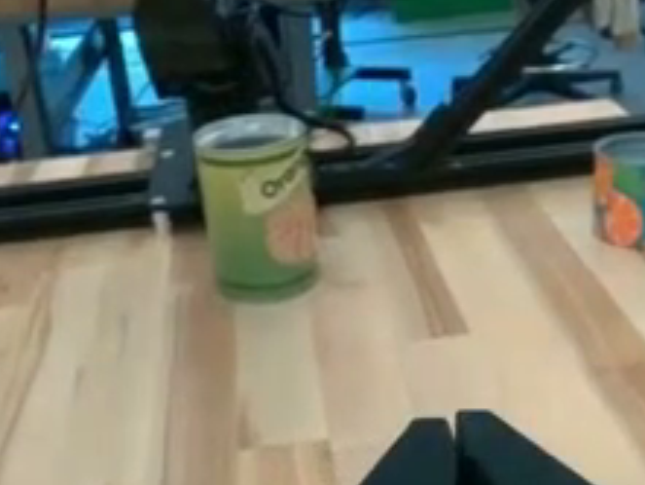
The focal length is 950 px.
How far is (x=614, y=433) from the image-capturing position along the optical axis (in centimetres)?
43.6

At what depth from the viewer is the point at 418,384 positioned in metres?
0.488

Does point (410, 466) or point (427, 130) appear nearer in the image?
point (410, 466)

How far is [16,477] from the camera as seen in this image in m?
0.447

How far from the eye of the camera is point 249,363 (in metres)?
0.522

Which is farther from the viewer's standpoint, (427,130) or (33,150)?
(33,150)

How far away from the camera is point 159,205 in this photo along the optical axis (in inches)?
27.61

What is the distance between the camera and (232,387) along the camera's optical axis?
0.501 m

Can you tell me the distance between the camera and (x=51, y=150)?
6.803 feet

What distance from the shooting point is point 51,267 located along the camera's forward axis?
669mm

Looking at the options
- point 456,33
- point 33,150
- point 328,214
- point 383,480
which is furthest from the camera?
point 456,33

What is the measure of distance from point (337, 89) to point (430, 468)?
3.371 meters

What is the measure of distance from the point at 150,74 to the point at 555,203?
30.6cm

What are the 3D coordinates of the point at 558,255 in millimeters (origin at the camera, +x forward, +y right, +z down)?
(614, 155, 9)

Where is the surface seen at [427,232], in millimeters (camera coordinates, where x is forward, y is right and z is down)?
(668, 75, -6)

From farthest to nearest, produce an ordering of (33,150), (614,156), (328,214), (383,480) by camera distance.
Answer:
(33,150)
(328,214)
(614,156)
(383,480)

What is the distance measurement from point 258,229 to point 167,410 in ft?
0.437

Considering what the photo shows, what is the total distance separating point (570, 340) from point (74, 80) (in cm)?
225.1

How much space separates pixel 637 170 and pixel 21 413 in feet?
1.301

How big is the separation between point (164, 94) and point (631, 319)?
0.363 m

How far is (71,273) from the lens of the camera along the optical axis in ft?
2.149

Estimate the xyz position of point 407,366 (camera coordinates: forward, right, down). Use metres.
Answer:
(0.505, 0.046, 0.067)
